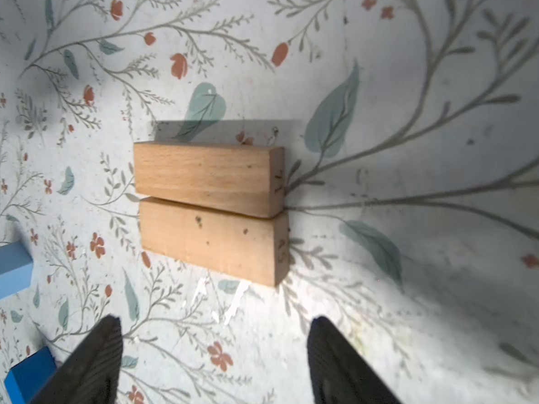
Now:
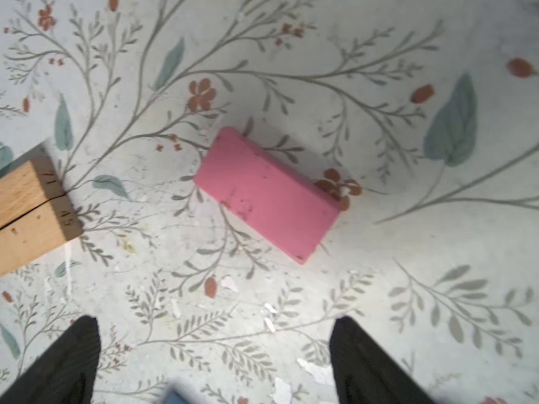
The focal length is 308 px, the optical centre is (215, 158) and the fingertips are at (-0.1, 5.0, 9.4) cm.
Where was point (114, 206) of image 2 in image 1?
[363, 276]
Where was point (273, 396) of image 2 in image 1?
out of view
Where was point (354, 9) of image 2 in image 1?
out of view
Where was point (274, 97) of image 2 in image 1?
out of view
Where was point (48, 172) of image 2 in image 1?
[278, 173]
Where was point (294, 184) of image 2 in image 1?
out of view
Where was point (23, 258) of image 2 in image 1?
[195, 257]
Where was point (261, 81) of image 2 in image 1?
out of view
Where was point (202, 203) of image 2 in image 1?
out of view
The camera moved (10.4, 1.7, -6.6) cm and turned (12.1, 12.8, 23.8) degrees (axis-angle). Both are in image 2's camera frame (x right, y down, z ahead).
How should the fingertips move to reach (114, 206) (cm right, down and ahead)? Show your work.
In image 1: (363, 276)
Lens distortion: small
With the camera's turn undone = (363, 276) rotated by (-12.1, -12.8, -23.8) degrees = (342, 282)
Shift in x = 342 - 114 = 228 px
Pixels from centre = 342 - 215 = 127 px
Depth = (focal length × move right - pixels from centre × move ahead) / shift = (308 × 10.4 - 127 × (-6.6)) / 228 = (3203.2 - (-838.2)) / 228 = 4041.4 / 228 = 17.7 cm
Right of the camera ≈ -5.8 cm
Down from the camera ≈ 2.6 cm
From the fingertips = (right, down, depth) - fingertips = (-5.8, 2.6, 17.7) - (-0.1, 5.0, 9.4) = (-5.7, -2.4, 8.3) cm
If I closed now, would that point be between the fingertips? no
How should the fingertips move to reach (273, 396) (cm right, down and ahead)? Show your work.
In image 1: out of view, so can't triangulate
Estimated depth ≈ 15.9 cm
Right of the camera ≈ 3.0 cm
Down from the camera ≈ 11.6 cm
From the fingertips = (right, down, depth) - fingertips = (3.0, 11.6, 15.9) - (-0.1, 5.0, 9.4) = (3.1, 6.6, 6.5) cm
If I closed now, would that point be between the fingertips? no
